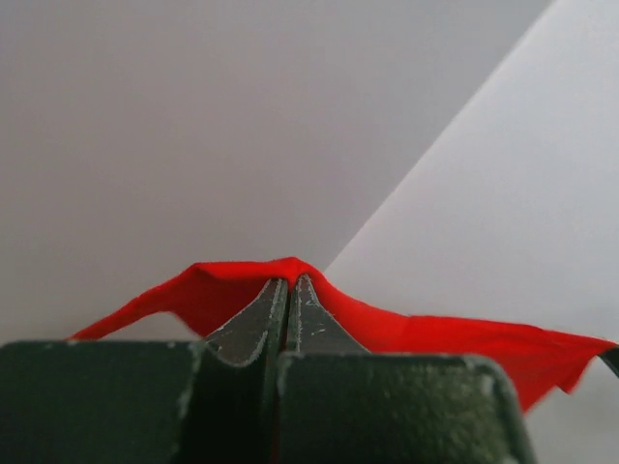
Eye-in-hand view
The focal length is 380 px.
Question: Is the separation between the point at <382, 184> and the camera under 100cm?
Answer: yes

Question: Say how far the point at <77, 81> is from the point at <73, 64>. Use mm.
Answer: 12mm

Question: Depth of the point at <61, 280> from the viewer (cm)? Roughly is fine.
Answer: 37cm

